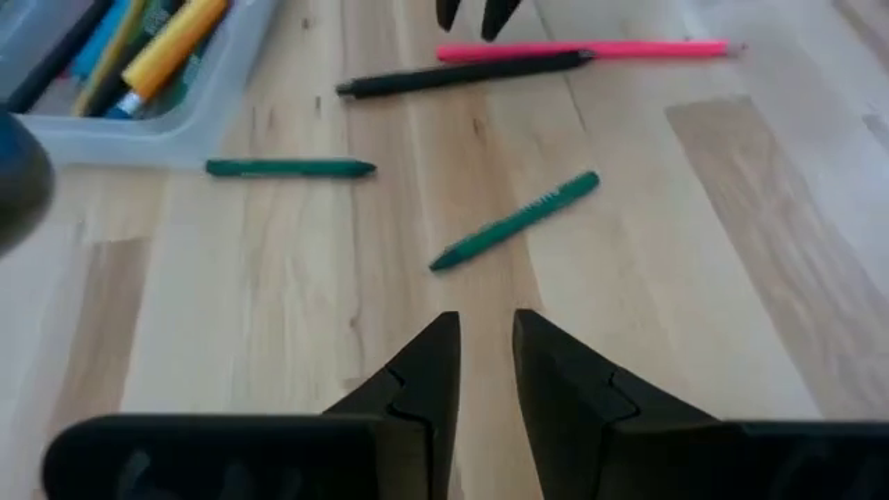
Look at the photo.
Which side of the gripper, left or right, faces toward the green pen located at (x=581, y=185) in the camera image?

right

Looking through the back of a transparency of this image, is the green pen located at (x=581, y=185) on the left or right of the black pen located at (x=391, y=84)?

left

